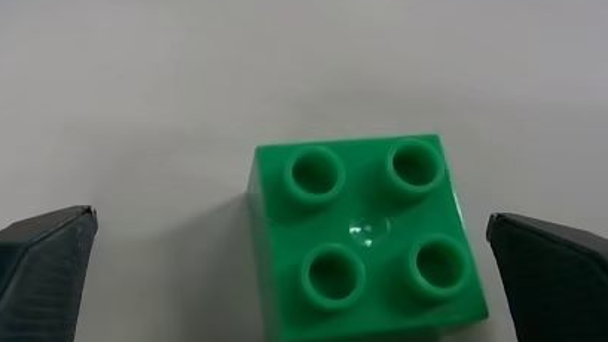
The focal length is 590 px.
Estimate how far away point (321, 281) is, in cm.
9.0
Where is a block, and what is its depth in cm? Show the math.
Pixel: (366, 243)
Edges: (346, 141), (378, 334)
Size in the image = sqrt((378 - 346)**2 + (334 - 141)**2) = 196 px
Actual size ~ 3.1 cm
Distance = focal length * actual size / size in the image = 590 * 3.1 / 196 = 9.3 cm
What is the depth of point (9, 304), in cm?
6.6
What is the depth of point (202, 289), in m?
0.11
